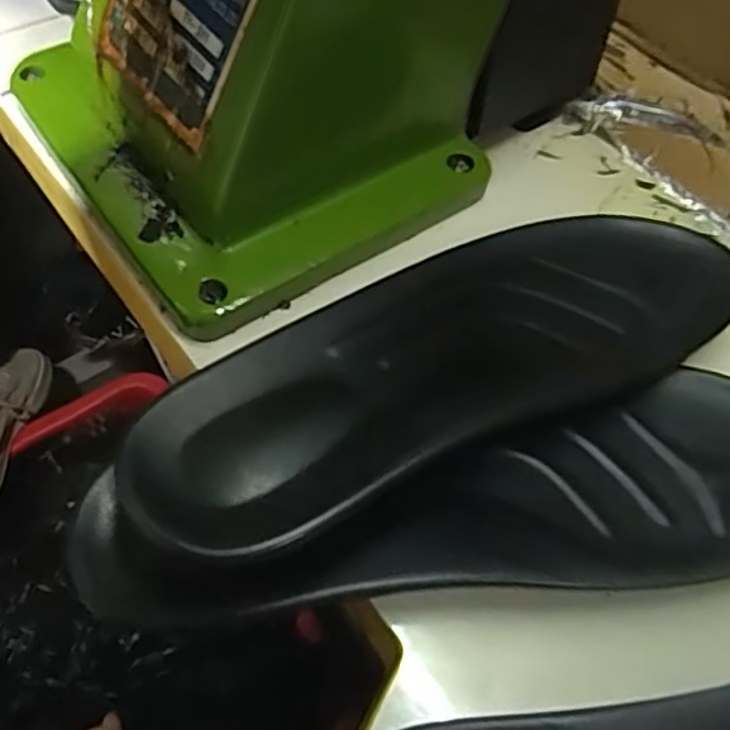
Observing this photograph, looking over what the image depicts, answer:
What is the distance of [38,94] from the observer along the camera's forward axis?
1.204 ft

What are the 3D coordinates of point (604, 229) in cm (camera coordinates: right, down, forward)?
(11.5, -6.5, 36.4)

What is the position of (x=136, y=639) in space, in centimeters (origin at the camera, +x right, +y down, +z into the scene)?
(-24.0, 28.7, 71.7)

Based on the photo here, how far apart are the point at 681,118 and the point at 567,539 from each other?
0.270 metres

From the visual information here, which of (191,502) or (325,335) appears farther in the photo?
(325,335)

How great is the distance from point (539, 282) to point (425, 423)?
10.7cm

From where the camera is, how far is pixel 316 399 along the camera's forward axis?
26.7 cm

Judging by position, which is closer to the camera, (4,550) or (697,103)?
(697,103)

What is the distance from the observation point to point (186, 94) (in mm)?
304

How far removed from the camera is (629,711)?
0.773ft

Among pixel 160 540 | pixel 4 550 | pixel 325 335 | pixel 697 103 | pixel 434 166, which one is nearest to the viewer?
pixel 160 540

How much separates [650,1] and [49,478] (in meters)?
0.794

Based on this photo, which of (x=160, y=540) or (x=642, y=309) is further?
(x=642, y=309)

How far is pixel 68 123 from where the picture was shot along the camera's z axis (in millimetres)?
354

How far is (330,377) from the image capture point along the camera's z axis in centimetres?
27.4

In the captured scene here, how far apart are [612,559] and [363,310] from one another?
13.5 cm

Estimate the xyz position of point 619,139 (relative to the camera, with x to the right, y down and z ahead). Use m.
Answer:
(0.139, -0.124, 0.417)

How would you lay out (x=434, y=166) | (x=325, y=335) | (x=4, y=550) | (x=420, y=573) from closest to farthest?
(x=420, y=573) → (x=325, y=335) → (x=434, y=166) → (x=4, y=550)

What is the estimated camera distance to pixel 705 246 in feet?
1.164

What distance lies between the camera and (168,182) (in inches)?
12.81

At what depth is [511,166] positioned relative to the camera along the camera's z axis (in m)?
0.401

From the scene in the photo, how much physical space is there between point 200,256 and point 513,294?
141mm

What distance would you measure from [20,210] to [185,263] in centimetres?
47.5
